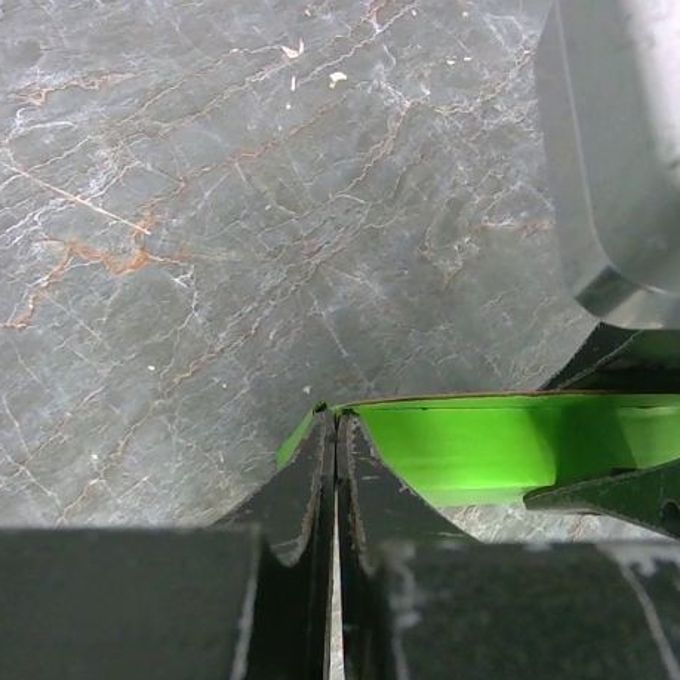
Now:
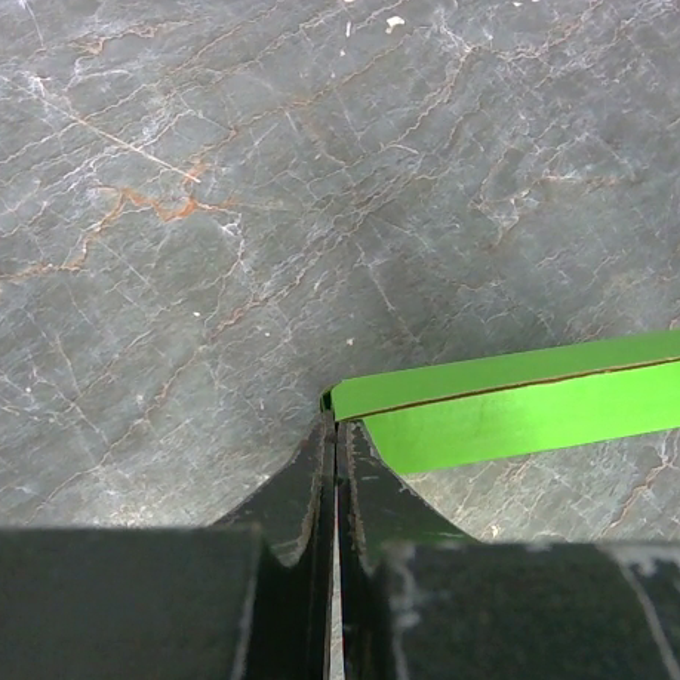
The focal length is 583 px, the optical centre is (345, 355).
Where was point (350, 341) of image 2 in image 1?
[307, 389]
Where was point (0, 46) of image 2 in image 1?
out of view
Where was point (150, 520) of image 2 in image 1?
hidden
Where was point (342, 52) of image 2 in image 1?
[289, 105]
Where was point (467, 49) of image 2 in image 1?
[407, 104]
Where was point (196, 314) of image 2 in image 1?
[151, 368]
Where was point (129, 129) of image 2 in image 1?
[75, 181]
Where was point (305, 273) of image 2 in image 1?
[260, 322]
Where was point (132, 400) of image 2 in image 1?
[86, 460]
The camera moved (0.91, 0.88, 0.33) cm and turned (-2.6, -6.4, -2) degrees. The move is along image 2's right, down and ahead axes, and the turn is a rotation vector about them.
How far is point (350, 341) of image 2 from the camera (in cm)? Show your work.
Match in image 1: (307, 389)
Lens distortion: small
Corrected for the turn = (307, 389) rotated by (2.6, 6.4, 2) degrees = (372, 362)
Shift in x = 372 − 350 = 22 px
Pixels from centre = 372 − 345 = 27 px
Depth = (focal length × move right − pixels from centre × move ahead) / shift = (583 × 0.91 − 27 × 0.33) / 22 = (530.53 − 8.91) / 22 = 521.62 / 22 = 23.7 cm
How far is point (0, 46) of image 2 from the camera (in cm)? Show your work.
Match in image 1: out of view, so can't triangulate
Depth ≈ 24.0 cm
